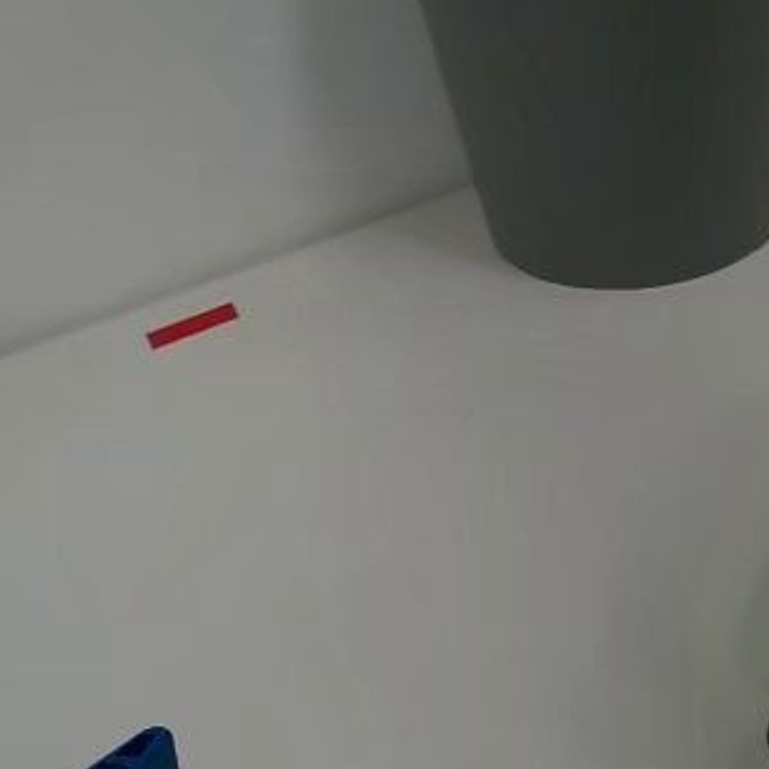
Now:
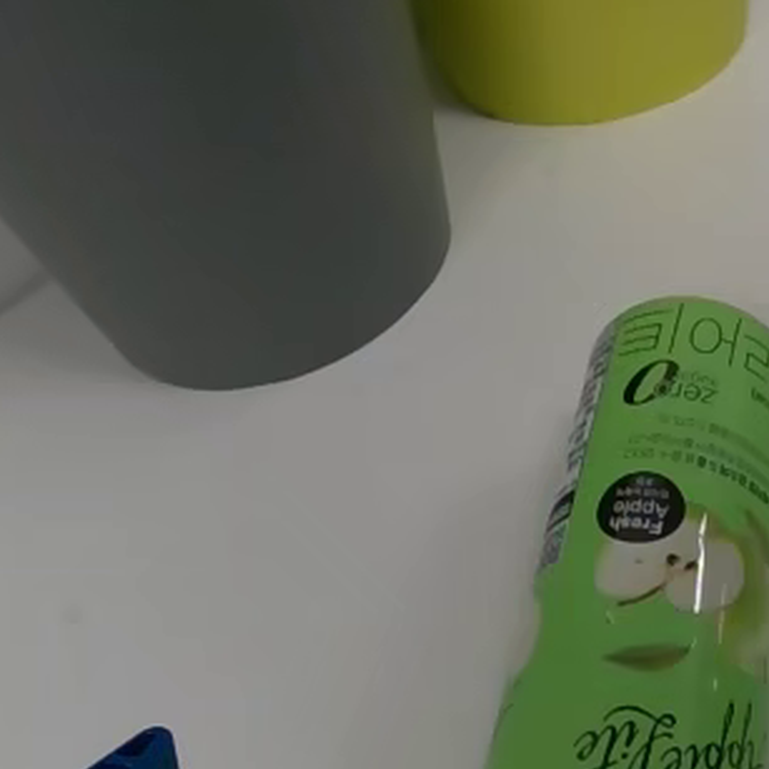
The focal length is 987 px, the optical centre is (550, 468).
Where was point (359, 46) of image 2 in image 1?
out of view
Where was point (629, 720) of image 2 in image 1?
out of view
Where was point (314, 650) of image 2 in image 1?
[636, 467]
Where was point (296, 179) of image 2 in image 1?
[700, 117]
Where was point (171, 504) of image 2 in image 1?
[528, 358]
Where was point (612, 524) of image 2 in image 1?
out of view
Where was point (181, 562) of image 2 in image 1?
[532, 395]
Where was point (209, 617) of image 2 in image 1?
[551, 433]
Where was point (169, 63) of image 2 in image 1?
[644, 0]
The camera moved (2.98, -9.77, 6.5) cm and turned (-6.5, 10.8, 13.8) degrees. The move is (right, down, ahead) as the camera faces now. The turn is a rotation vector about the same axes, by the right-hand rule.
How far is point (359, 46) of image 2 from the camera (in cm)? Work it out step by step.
In image 1: out of view, so can't triangulate
Depth by eye: about 32.4 cm
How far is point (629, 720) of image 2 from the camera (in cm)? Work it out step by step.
In image 1: out of view, so can't triangulate
Depth by eye: about 20.5 cm
